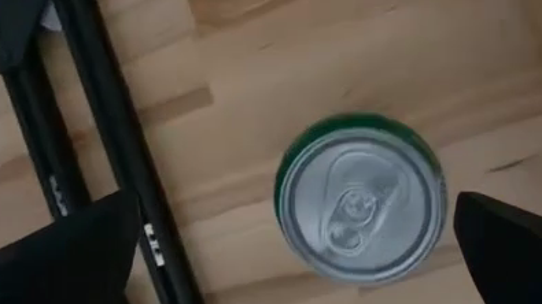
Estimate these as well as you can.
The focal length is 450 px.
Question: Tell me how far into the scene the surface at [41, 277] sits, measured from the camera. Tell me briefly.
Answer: Estimated at 66mm.

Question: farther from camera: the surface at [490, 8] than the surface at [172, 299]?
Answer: no

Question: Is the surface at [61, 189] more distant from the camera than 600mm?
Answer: no

